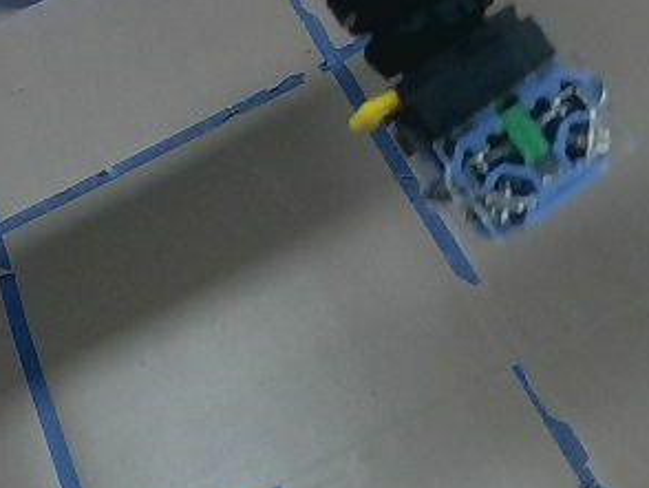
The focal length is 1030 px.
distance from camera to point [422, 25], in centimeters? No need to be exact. 33 centimeters
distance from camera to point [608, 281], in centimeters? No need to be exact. 53 centimeters
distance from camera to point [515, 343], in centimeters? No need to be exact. 52 centimeters
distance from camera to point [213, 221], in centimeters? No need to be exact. 61 centimeters
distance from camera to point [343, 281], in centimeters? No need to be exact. 57 centimeters
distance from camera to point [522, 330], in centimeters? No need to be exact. 53 centimeters
